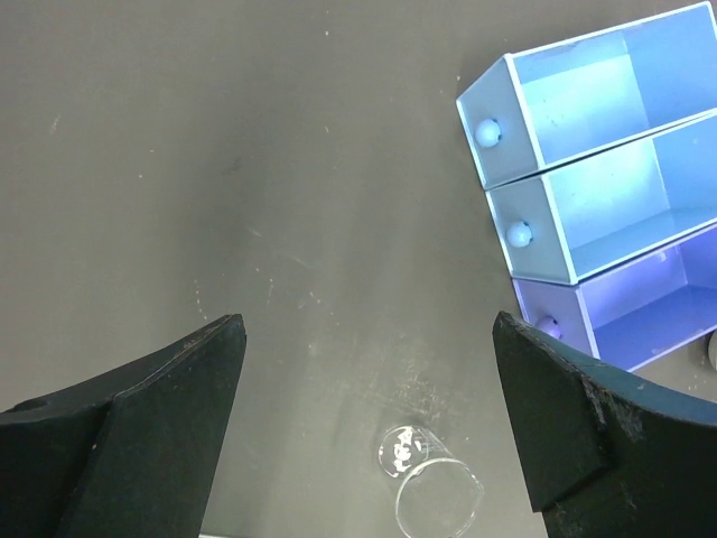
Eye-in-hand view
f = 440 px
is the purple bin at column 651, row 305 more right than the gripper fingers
yes

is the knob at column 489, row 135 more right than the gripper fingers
yes

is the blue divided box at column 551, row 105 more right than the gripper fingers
yes

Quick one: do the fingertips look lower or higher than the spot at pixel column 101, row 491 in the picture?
higher

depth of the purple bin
roughly 14.8 inches

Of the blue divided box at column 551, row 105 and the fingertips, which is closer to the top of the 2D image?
the blue divided box at column 551, row 105

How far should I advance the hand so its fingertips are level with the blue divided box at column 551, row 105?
roughly 9.8 inches

